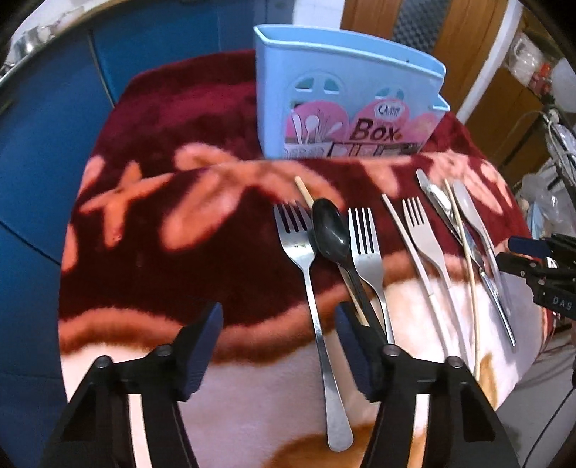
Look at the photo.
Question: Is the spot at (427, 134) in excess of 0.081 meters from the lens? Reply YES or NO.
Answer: YES

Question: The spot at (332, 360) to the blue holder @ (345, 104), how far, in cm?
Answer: approx. 17.6 centimeters

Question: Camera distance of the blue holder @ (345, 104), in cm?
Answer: approx. 14.7 centimeters

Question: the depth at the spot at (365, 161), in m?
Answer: approx. 0.199 meters

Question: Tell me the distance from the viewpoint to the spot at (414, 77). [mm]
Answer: approx. 123 millimeters

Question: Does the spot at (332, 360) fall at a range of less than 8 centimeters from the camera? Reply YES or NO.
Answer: NO

